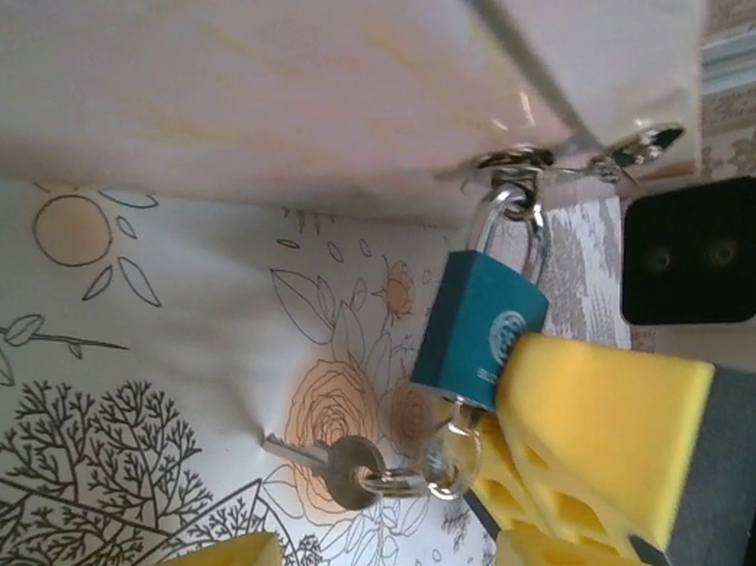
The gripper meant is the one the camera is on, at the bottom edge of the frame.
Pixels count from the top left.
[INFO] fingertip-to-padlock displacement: 1.6 centimetres right; 3.7 centimetres up; 2.0 centimetres forward
